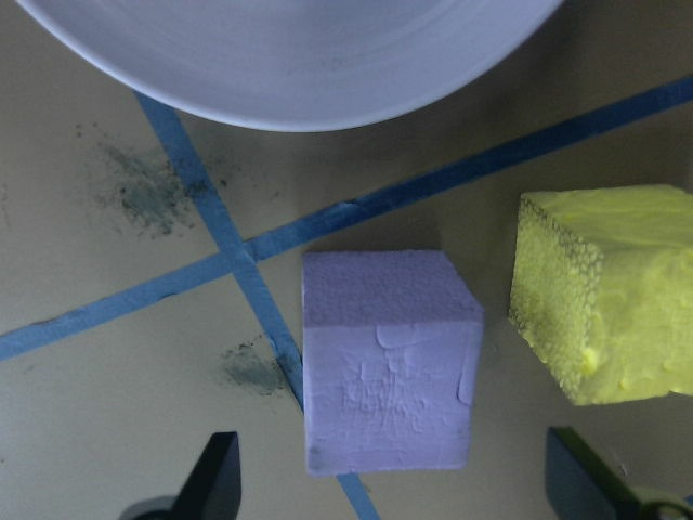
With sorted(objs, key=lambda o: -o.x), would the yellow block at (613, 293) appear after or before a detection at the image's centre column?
Before
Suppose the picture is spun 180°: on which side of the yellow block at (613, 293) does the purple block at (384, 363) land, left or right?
Right
